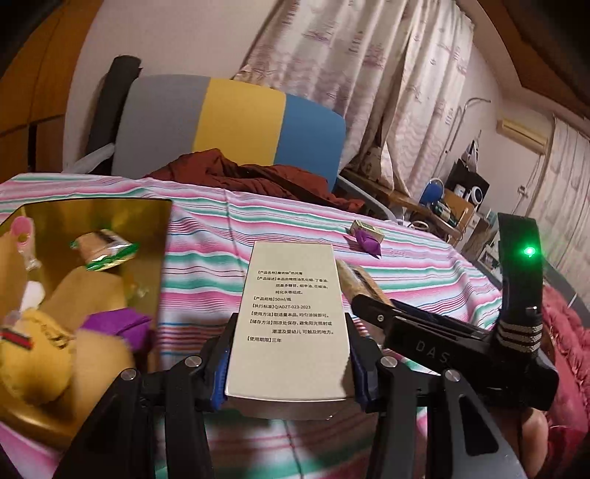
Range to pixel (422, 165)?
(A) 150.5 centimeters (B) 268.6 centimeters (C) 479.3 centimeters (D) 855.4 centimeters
A
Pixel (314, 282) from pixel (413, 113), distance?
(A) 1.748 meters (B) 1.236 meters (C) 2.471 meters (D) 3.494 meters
A
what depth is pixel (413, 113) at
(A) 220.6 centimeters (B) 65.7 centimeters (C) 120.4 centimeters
C
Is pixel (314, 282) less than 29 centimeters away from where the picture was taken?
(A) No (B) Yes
B
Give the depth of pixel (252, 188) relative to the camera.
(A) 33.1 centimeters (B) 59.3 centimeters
B
